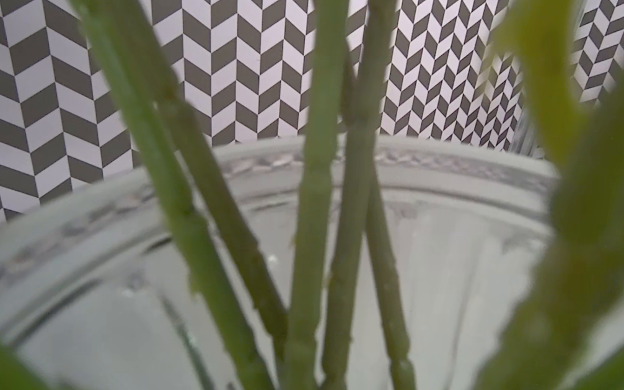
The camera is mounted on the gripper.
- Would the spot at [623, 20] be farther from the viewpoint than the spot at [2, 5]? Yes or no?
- yes
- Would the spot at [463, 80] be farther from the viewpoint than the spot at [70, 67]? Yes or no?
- yes
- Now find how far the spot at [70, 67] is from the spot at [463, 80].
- Between the spot at [463, 80] and the spot at [70, 67], the distance is 52.6 cm.
